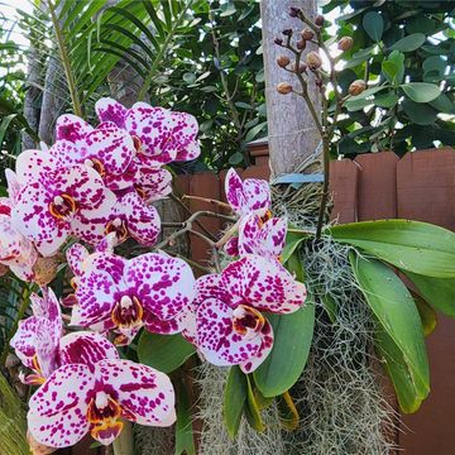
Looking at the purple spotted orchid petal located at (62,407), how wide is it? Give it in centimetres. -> 5.5 cm.
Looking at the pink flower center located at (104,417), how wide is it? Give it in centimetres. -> 2.2 cm.
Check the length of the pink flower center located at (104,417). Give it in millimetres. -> 31 mm.
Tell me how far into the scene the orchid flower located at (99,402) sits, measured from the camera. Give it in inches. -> 17.2 in.
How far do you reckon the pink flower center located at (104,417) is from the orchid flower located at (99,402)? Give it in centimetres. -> 1.3 cm.
